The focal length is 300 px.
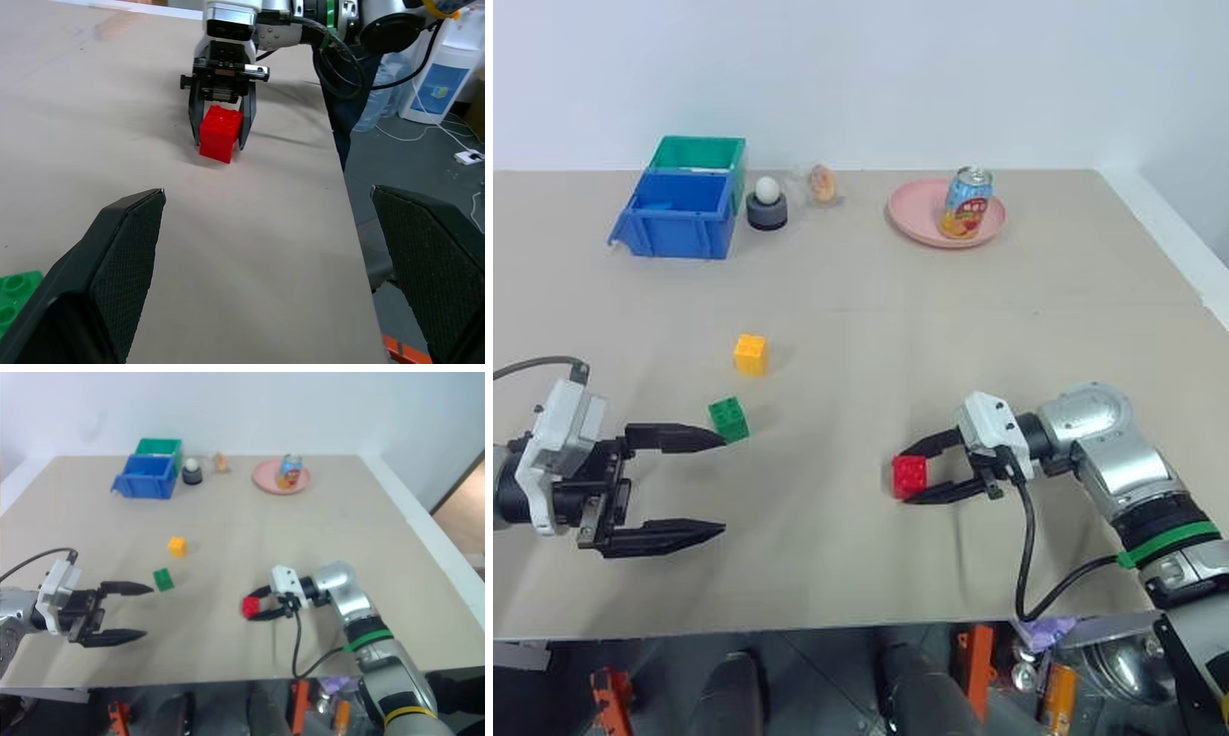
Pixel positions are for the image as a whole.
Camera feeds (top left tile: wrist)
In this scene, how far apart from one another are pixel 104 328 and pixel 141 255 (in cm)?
2.1

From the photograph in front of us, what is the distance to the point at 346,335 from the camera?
17.6cm

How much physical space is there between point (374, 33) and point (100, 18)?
50.1cm

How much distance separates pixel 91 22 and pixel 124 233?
61.4 cm

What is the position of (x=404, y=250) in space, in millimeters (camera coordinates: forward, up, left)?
(83, -19, -45)

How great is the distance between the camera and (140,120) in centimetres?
31.9

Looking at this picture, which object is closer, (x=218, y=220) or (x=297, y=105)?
(x=218, y=220)

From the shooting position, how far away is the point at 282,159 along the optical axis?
0.298 m

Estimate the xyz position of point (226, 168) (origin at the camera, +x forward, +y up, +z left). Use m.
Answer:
(0.278, 0.013, 0.015)

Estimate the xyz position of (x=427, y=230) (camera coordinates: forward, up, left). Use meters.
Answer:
(0.073, -0.012, -0.045)

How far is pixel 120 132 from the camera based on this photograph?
0.979ft

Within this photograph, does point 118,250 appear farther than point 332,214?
No

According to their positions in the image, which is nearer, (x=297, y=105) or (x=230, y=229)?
(x=230, y=229)

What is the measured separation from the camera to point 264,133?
1.082ft

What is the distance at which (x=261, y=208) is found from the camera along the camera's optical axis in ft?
0.802

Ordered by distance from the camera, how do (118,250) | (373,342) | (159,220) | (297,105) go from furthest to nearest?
(297,105)
(373,342)
(159,220)
(118,250)

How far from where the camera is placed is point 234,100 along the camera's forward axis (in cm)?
31.6

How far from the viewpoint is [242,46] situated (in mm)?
280

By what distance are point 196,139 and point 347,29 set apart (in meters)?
0.217

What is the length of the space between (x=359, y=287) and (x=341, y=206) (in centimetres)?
7.5

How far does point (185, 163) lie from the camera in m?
0.277

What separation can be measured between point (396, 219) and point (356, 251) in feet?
0.480

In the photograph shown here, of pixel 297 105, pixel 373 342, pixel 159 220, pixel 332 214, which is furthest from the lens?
pixel 297 105
